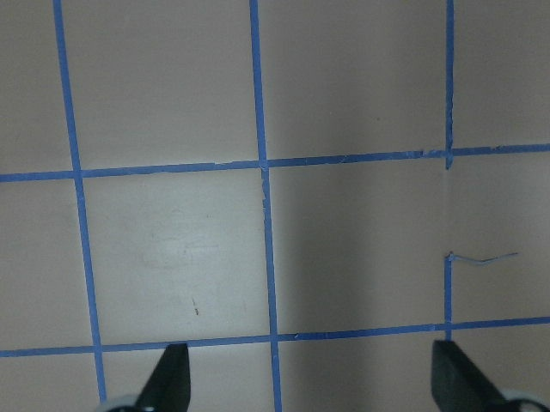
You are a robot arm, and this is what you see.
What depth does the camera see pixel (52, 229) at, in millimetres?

The depth is 522 mm.

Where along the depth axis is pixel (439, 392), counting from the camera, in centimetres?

It's roughly 13.9 cm from the lens.

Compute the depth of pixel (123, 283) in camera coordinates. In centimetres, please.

The camera is 53.4 cm from pixel (123, 283).

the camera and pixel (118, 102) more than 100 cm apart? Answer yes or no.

No.

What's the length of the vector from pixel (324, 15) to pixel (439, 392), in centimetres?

I get 46.7 cm.

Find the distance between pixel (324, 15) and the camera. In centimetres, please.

Maybe 49.4 cm.

